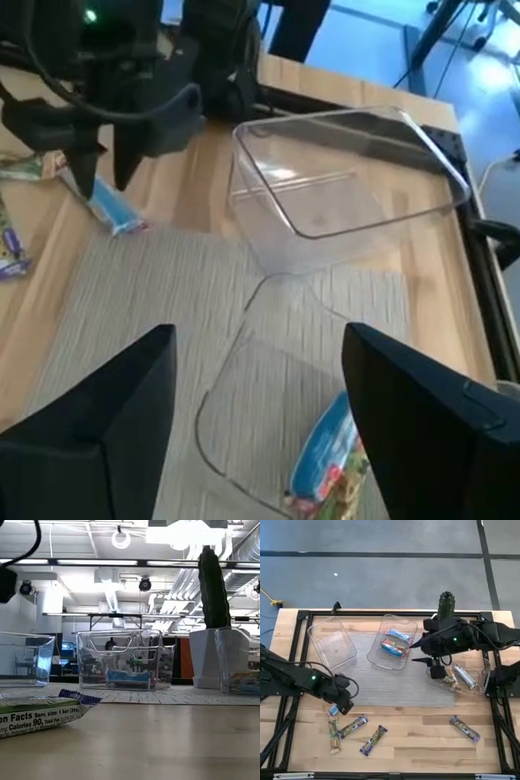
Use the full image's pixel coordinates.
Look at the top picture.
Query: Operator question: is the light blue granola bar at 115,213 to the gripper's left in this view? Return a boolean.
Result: True
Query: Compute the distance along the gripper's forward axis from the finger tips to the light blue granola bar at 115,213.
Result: 387 millimeters
